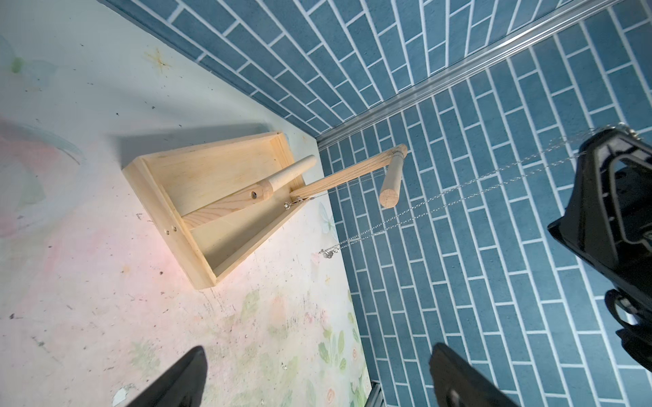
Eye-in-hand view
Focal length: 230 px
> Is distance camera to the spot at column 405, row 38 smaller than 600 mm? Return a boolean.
True
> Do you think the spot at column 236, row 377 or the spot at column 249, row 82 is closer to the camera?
That would be the spot at column 236, row 377.
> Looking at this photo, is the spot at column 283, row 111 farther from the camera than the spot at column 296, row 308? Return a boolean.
True
